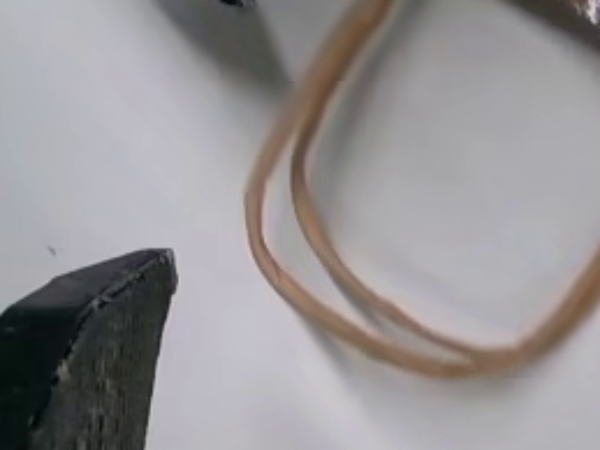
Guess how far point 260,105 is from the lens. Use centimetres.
20.3 centimetres

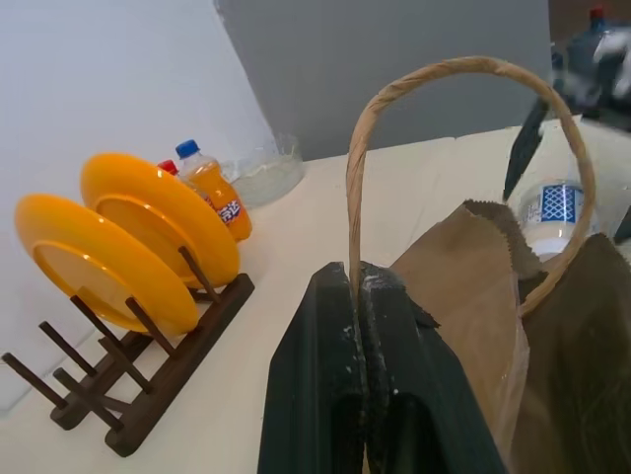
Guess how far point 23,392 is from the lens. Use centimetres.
43.8 centimetres

